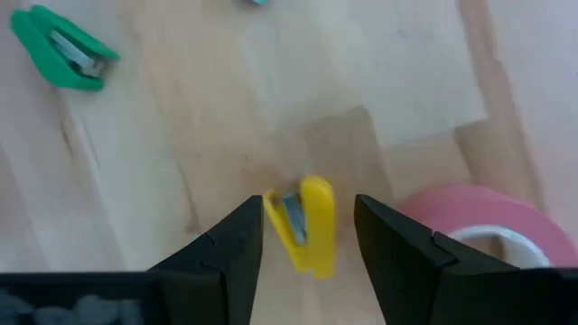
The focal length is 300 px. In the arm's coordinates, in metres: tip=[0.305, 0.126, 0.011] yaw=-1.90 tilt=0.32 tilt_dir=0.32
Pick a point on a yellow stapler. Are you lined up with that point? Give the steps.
Yellow stapler: pixel (300, 210)
Spot straight below the gripper: (316, 210)
Gap right in the picture ≈ -0.008 m
Gap up in the picture ≈ -0.003 m
Picture right, in the arm's axes = (cos(yaw), sin(yaw)) = (cos(-1.90), sin(-1.90)) = (-0.323, -0.946)
Picture up, in the arm's axes = (-sin(yaw), cos(yaw)) = (0.946, -0.323)
Move = gap right × picture right + gap up × picture up = -0.008 × (-0.323, -0.946) + (-0.003) × (0.946, -0.323) = (0.000, 0.009) m
New position = tip + move = (0.305, 0.126) + (0.000, 0.009) = (0.305, 0.135) m
Length of the move = √(0.000² + 0.009²) = 0.009 m
Lined up (within 0.02 m)? 0.009 < 0.02, so yes
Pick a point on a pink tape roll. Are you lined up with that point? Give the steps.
Pink tape roll: pixel (456, 208)
Spot straight below the gripper: (316, 210)
Gap right in the picture ≈ 0.050 m
Gap up in the picture ≈ 0.001 m
Picture right, in the arm's axes = (cos(yaw), sin(yaw)) = (cos(-1.90), sin(-1.90)) = (-0.323, -0.946)
Picture up, in the arm's axes = (-sin(yaw), cos(yaw)) = (0.946, -0.323)
Move = gap right × picture right + gap up × picture up = 0.050 × (-0.323, -0.946) + 0.001 × (0.946, -0.323) = (-0.015, -0.048) m
New position = tip + move = (0.305, 0.126) + (-0.015, -0.048) = (0.290, 0.078) m
Length of the move = √((-0.015)² + (-0.048)²) = 0.050 m
Lined up (within 0.02 m)? 0.050 ≥ 0.02, so no
